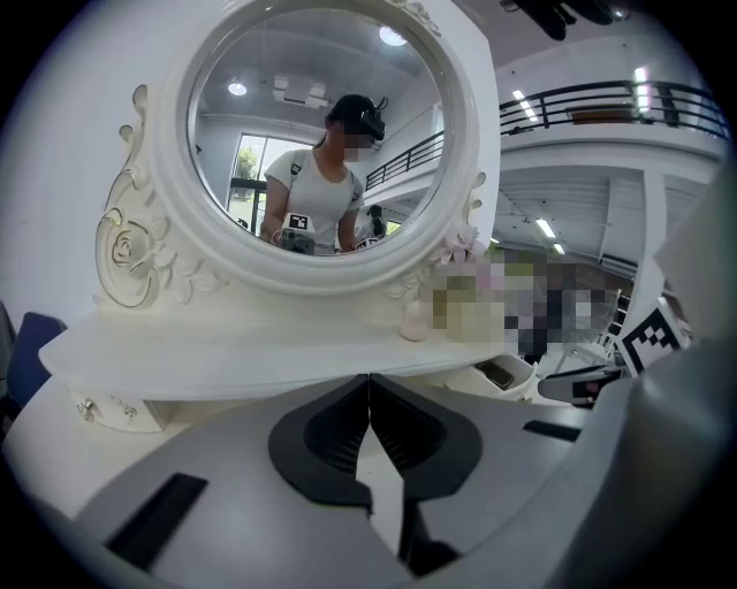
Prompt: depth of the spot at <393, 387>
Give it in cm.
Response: 8.7 centimeters or so.

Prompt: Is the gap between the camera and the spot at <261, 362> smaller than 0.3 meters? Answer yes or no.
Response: Yes

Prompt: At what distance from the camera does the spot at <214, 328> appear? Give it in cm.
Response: Estimated at 17.3 centimeters.

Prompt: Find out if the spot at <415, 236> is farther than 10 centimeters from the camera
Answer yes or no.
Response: Yes

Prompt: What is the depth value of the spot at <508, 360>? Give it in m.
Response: That's 0.273 meters.

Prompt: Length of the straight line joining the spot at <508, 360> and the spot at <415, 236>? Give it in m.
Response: roughly 0.303 meters

